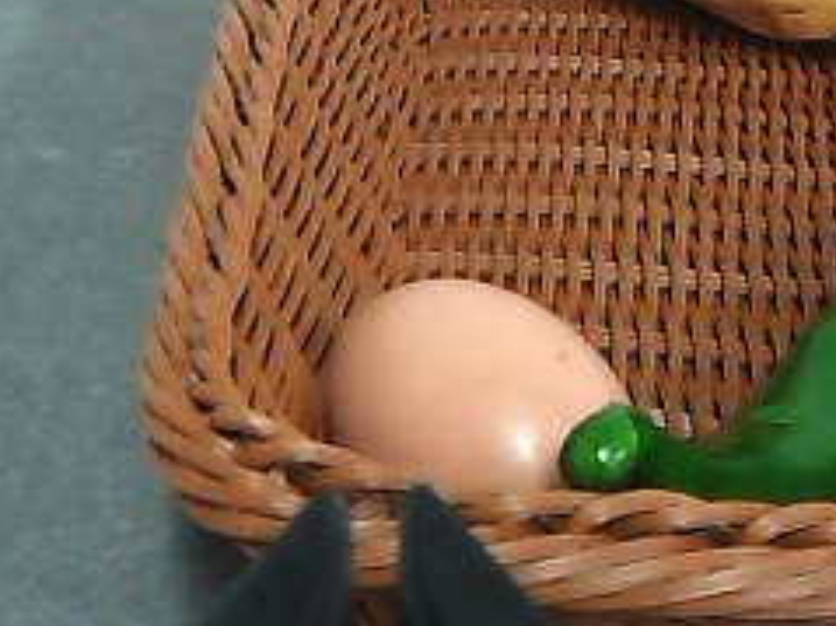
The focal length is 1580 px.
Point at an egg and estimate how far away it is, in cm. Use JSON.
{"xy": [463, 382], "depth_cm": 24.1}
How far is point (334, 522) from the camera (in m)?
0.113
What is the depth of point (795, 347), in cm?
28.0
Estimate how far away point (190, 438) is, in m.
0.208
